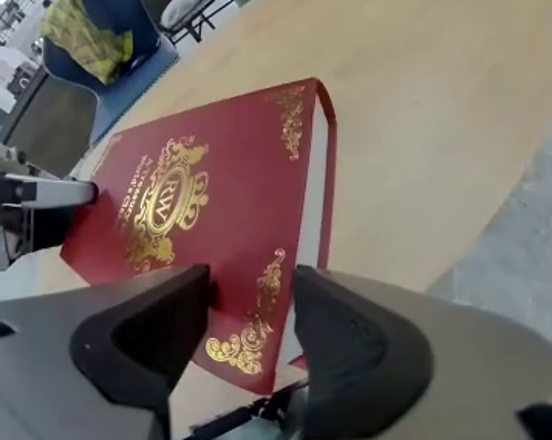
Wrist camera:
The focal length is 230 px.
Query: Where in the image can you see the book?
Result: <178, 195>
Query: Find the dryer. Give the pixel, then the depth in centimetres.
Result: This photo doesn't show any dryer.
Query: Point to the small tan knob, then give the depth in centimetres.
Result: No small tan knob in view, so I can't say.
